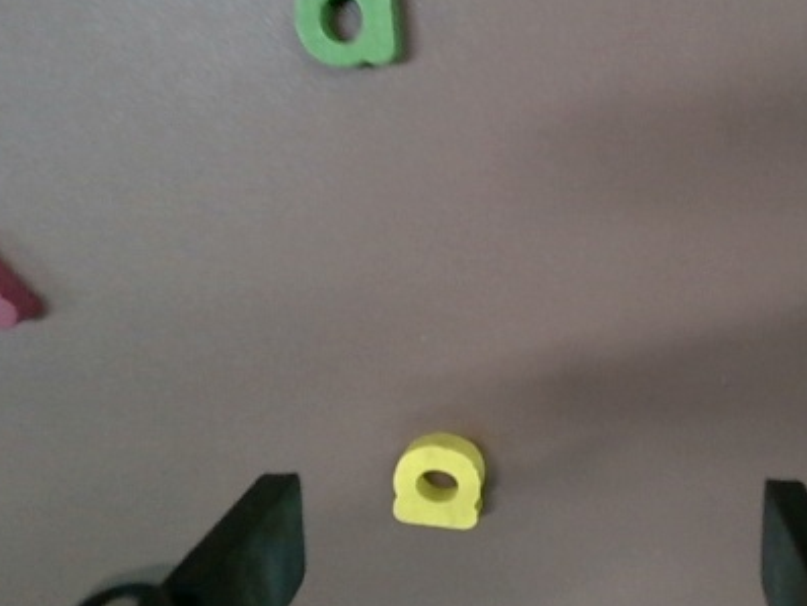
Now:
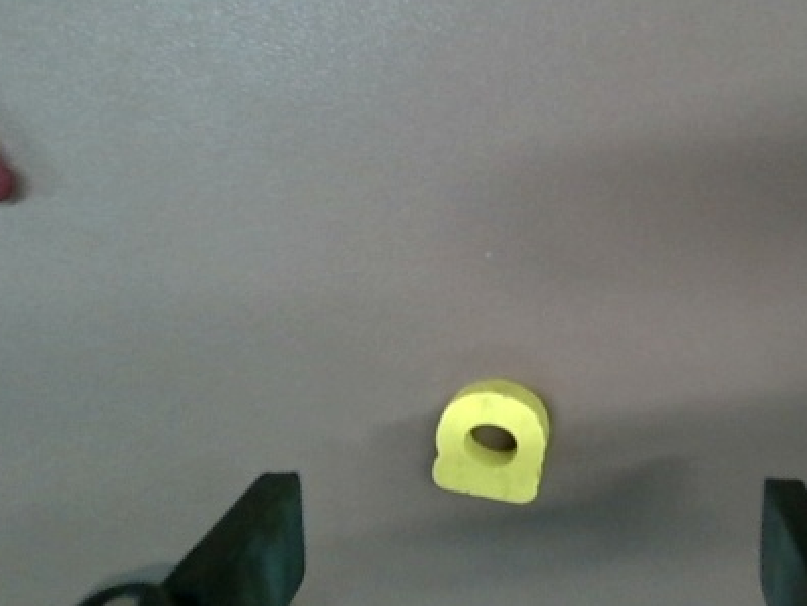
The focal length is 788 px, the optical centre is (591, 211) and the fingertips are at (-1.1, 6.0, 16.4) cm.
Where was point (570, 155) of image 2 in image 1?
[481, 256]
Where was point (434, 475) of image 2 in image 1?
[395, 511]
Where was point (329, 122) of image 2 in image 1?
[287, 241]
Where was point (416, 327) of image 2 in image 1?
[372, 397]
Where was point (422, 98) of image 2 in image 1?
[359, 217]
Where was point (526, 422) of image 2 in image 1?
[463, 467]
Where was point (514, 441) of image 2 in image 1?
[455, 482]
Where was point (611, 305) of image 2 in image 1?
[525, 371]
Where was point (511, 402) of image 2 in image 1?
[450, 452]
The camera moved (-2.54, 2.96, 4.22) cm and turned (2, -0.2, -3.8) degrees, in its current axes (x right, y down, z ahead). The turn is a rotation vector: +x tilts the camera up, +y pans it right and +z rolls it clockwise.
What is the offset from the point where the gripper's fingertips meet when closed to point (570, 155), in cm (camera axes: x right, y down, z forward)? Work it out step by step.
In image 1: (481, 256)
Lens distortion: small
Without the rotation = (481, 256) rotated by (-2, 0.2, 3.8) degrees = (480, 276)
Parallax in y = 276 − 155 = 121 px
Pixels from centre = 276 − 211 = 65 px
Depth = (focal length × move down − pixels from centre × move ahead) ÷ parallax = (788 × 2.96 − 65 × 4.22) ÷ 121 = (2332.48 − 274.3) ÷ 121 = 2058.18 ÷ 121 = 17.0 cm
Right of the camera = (x − centre x) × depth ÷ focal length = (570 − 591) × 17.0 ÷ 788 = -0.5 cm
Down from the camera = (y − centre y) × depth ÷ focal length = (155 − 211) × 17.0 ÷ 788 = -1.2 cm
Offset = (right, down, depth) − fingertips = (-0.5, -1.2, 17.0) − (-1.1, 6.0, 16.4) = (0.6, -7.2, 0.6) cm
Between the fingers? no
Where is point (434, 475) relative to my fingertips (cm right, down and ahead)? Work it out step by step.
In image 1: (395, 511)
Lens distortion: small
Without the rotation = (395, 511) rotated by (-2, 0.2, 3.8) degrees = (375, 529)
Parallax in x = 375 − 434 = -59 px
Pixels from centre = 375 − 591 = -216 px
Depth = (focal length × move right − pixels from centre × move ahead) ÷ parallax = (788 × (-2.54) − (-216) × 4.22) ÷ (-59) = (-2001.52 − (-911.52)) ÷ (-59) = -1090 ÷ (-59) = 18.5 cm
Right of the camera = (x − centre x) × depth ÷ focal length = (434 − 591) × 18.5 ÷ 788 = -3.7 cm
Down from the camera = (y − centre y) × depth ÷ focal length = (475 − 211) × 18.5 ÷ 788 = 6.2 cm
Offset = (right, down, depth) − fingertips = (-3.7, 6.2, 18.5) − (-1.1, 6.0, 16.4) = (-2.6, 0.2, 2.1) cm
Between the fingers? no
